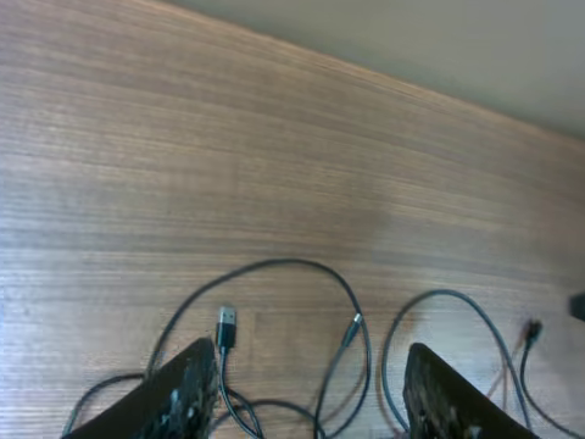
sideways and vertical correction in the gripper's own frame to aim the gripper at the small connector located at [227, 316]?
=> 68 mm left, 127 mm down
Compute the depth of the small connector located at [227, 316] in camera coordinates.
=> 303 mm
